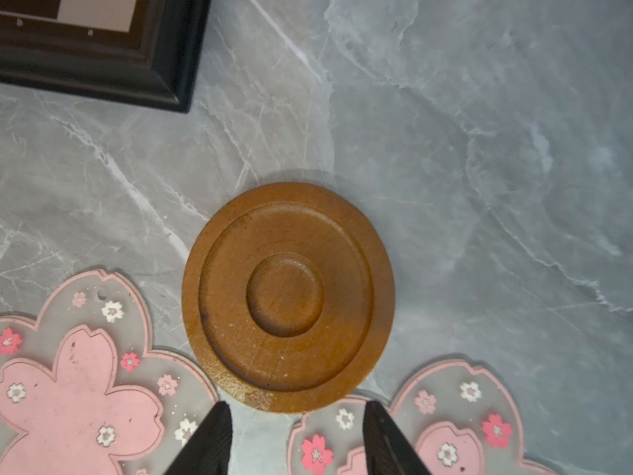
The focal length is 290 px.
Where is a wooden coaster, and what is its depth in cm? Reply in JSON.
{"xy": [291, 297], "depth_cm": 15.7}
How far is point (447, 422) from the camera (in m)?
0.149
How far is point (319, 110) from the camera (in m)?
0.164
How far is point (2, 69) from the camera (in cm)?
16.9
